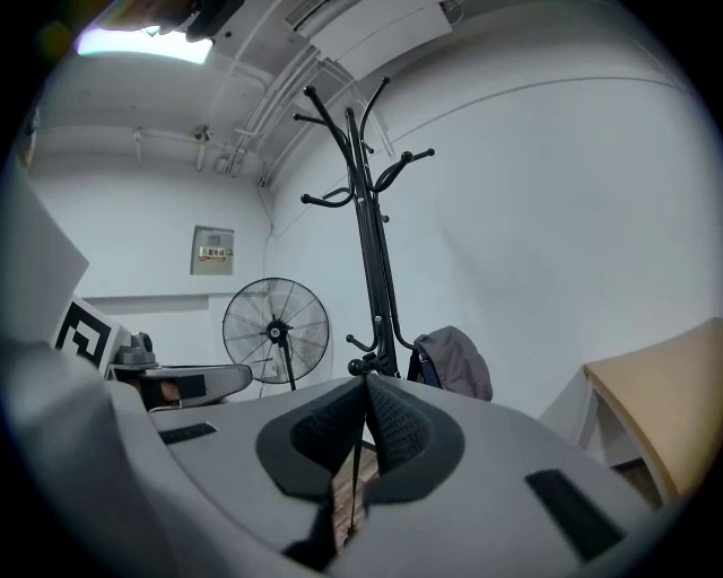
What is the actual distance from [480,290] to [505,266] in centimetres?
15.7

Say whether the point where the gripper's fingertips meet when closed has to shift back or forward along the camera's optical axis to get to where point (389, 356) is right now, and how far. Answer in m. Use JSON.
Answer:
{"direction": "forward", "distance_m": 0.216}

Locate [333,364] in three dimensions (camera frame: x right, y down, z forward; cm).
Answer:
(-25.2, 60.9, 134.7)

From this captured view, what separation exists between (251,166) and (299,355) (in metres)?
2.709

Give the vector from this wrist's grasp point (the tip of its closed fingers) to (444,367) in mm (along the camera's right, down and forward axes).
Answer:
(162, 95, 191)

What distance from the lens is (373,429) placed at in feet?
0.293

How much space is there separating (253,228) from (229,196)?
62.6 centimetres

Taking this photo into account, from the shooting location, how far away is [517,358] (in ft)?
1.924

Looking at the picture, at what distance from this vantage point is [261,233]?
85.90 inches

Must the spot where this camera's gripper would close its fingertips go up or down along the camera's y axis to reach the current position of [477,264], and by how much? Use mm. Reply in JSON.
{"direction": "up", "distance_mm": 177}

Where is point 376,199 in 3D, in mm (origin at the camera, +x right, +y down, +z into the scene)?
(29, -211, 365)

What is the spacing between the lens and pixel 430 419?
58mm

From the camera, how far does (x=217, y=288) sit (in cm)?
170.3

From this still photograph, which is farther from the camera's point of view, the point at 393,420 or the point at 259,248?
the point at 259,248

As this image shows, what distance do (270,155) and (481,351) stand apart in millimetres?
3125

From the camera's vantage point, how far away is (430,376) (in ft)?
0.990

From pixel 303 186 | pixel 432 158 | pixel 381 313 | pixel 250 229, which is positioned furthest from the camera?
pixel 250 229

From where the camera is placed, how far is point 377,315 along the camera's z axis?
0.330m

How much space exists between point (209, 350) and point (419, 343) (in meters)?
2.319

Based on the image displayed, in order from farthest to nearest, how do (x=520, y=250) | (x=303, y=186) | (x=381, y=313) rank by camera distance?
1. (x=303, y=186)
2. (x=520, y=250)
3. (x=381, y=313)

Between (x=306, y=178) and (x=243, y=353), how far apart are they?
6.220 ft

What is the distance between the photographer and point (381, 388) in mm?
88

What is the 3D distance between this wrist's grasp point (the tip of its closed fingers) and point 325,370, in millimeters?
1508

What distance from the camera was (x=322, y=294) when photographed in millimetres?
1445

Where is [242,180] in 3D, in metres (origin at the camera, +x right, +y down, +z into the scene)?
(-1.893, -1.728, 2.051)

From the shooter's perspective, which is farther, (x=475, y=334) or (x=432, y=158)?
(x=432, y=158)

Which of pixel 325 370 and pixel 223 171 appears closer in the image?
pixel 325 370
